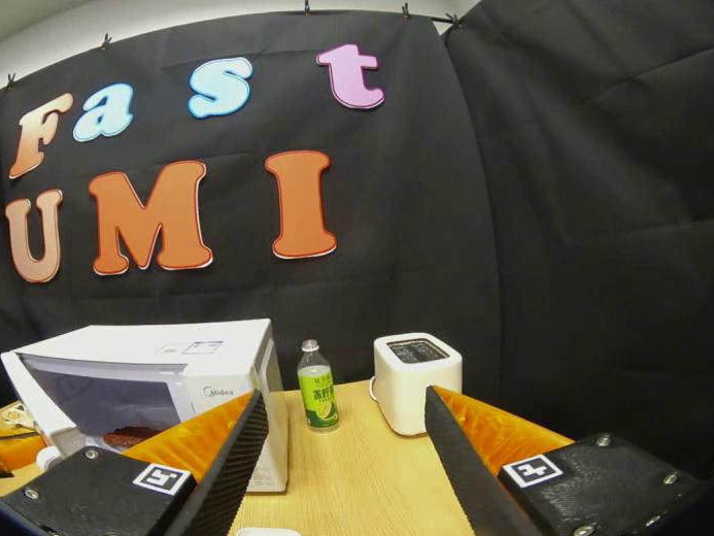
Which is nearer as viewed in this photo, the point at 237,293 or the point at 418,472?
the point at 418,472

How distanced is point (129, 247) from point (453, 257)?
881 mm

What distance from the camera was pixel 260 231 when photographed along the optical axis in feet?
2.566

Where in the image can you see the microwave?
(162, 353)

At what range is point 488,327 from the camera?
914 millimetres

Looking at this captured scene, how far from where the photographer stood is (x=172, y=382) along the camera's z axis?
0.318 m

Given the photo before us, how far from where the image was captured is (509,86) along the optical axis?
786 millimetres

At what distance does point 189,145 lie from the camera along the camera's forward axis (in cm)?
73.5

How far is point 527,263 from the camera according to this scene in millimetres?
838

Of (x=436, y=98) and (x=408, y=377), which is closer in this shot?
(x=408, y=377)

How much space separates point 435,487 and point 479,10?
4.870 feet

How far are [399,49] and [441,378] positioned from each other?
1.081 meters

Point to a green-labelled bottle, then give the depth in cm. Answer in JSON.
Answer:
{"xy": [317, 387], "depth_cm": 53.7}

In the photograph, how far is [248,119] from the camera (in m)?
0.763

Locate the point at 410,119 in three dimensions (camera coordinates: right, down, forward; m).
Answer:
(0.162, -0.486, 0.857)

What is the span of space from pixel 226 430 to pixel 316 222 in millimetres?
730

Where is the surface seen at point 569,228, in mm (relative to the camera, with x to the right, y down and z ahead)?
(531, -101, 695)

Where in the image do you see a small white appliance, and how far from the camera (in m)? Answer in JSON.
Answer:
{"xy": [415, 368], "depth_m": 0.481}

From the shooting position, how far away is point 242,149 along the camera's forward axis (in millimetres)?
763

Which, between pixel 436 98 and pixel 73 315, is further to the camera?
pixel 436 98
